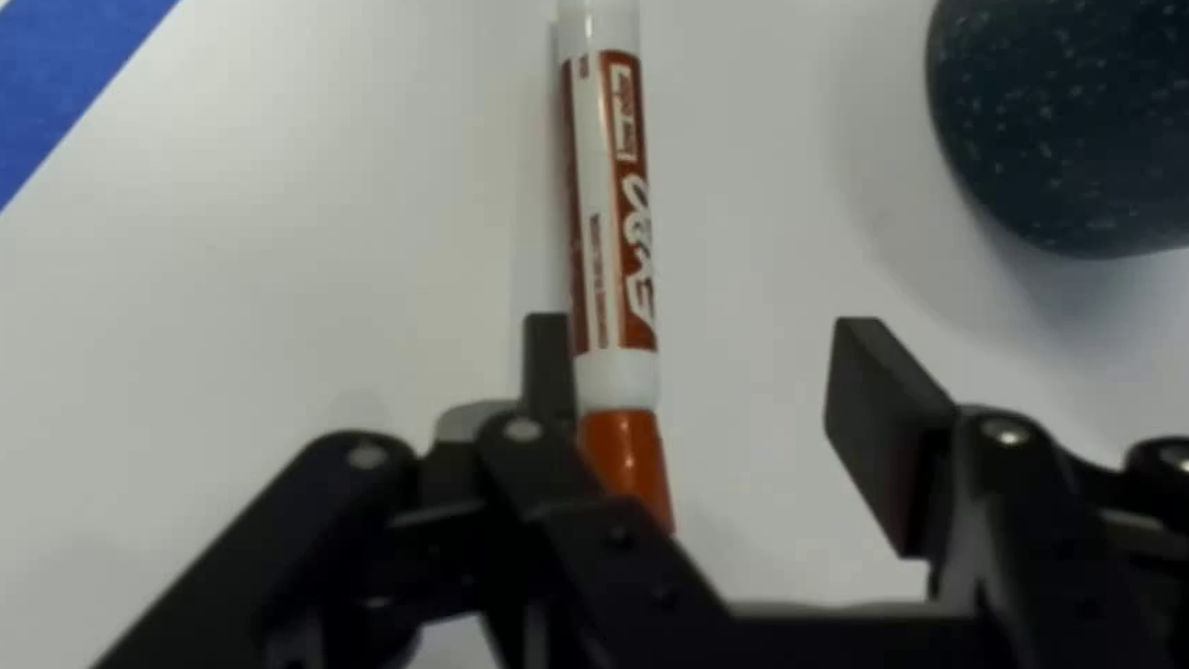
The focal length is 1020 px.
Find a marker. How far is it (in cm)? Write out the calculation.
Position in the image: (595, 7)
Endpoints: (571, 261), (651, 255)
Span in the image = sqrt((651 - 571)^2 + (261 - 255)^2) = 80 px
Physical span ≈ 1.6 cm
Depth = focal length * physical span / span in the image = 1020 * 1.6 / 80 = 20.4 cm
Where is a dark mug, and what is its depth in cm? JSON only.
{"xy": [1164, 35], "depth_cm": 20.0}
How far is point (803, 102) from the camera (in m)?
0.250
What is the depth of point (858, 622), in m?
0.095
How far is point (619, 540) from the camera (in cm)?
9.6
